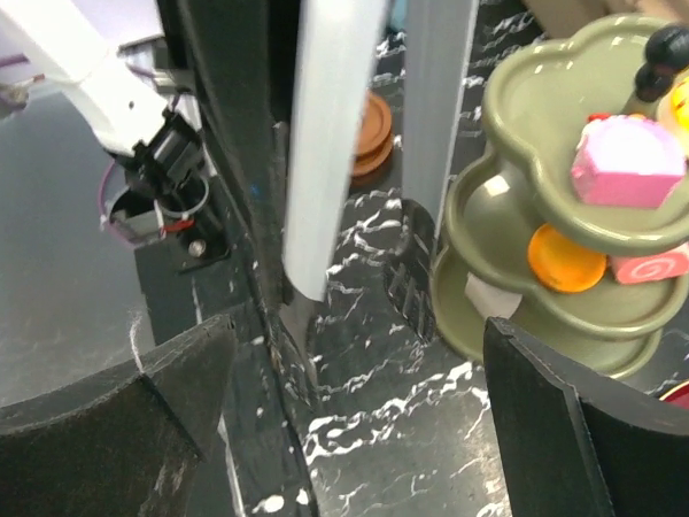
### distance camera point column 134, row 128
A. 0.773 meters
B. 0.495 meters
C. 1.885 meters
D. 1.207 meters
B

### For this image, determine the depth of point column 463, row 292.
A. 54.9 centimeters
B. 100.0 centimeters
A

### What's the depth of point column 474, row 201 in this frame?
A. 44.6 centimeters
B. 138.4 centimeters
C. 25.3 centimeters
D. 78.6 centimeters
A

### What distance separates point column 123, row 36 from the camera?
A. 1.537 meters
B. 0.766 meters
B

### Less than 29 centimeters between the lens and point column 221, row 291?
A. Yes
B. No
B

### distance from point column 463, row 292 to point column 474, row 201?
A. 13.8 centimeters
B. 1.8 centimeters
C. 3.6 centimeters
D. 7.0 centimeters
A

